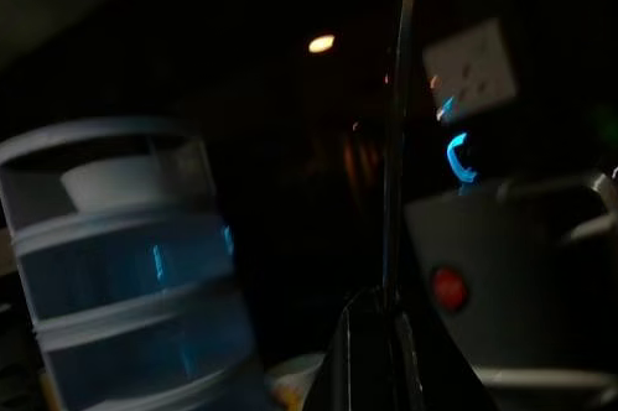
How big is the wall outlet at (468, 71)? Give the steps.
True size ≈ 8.1 cm
Opposite edges: (430, 83), (509, 59)
Apparent size = sqrt((509 - 430)^2 + (83 - 59)^2) = 83 px
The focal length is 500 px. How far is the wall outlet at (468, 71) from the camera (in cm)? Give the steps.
Depth = focal length * true size / apparent size = 500 * 8.1 / 83 = 48.8 cm
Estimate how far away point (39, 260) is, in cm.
51.4
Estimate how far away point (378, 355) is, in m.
0.078
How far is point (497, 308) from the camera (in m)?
0.391
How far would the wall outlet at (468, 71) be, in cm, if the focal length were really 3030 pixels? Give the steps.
Depth = focal length * true size / apparent size = 3030 * 8.1 / 83 = 295.7 cm
